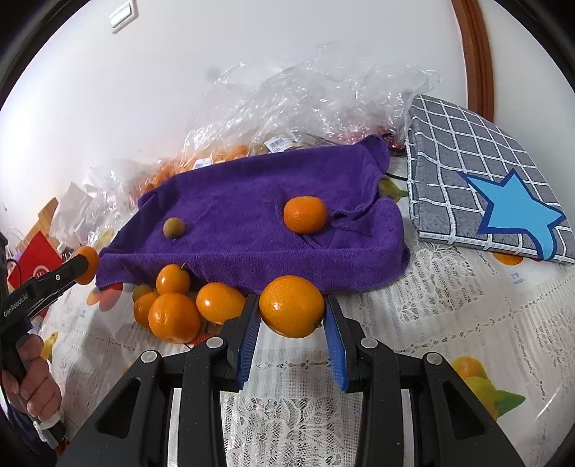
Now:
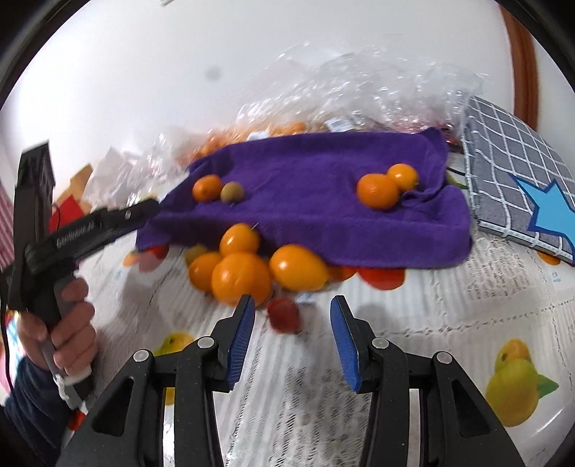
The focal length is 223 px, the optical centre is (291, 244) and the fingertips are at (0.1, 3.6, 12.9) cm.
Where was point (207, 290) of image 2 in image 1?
[150, 327]
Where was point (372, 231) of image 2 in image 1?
[288, 262]
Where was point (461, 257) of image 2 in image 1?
[393, 276]
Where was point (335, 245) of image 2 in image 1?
[254, 279]
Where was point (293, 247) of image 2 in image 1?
[213, 285]
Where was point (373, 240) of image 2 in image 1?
[291, 270]
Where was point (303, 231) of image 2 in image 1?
[224, 268]
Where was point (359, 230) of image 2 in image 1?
[275, 263]
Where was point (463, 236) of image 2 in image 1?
[389, 255]
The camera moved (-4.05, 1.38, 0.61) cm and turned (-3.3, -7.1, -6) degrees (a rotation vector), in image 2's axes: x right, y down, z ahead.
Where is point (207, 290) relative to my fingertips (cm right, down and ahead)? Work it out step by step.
In image 1: (150, 327)
Lens distortion: too large to triangulate
Estimated depth ≈ 16.7 cm
Right of the camera ≈ -6.7 cm
Down from the camera ≈ 3.7 cm
From the fingertips = (right, down, depth) - fingertips = (-6.7, 3.7, 16.7) - (0.1, 3.6, 12.9) = (-6.8, 0.1, 3.8) cm
Between the fingers? no
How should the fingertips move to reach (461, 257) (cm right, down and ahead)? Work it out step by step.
In image 1: (393, 276)
Lens distortion: too large to triangulate
Estimated depth ≈ 13.4 cm
Right of the camera ≈ 13.1 cm
Down from the camera ≈ 1.0 cm
From the fingertips = (right, down, depth) - fingertips = (13.1, 1.0, 13.4) - (0.1, 3.6, 12.9) = (13.0, -2.6, 0.5) cm
Between the fingers? no
